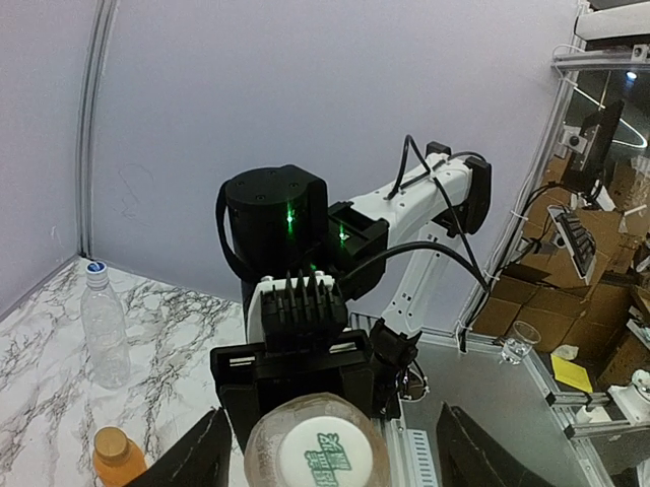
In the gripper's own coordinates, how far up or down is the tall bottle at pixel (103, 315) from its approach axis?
The gripper should go 15.3 cm down.
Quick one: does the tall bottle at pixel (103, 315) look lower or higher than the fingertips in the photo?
The tall bottle at pixel (103, 315) is higher in the photo.
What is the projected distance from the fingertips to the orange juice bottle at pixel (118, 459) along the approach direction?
8.5 cm.
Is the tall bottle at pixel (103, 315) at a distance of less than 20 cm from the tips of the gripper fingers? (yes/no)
no
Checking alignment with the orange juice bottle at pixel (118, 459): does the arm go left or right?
Looks like left.
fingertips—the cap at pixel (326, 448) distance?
0.7 cm, roughly.
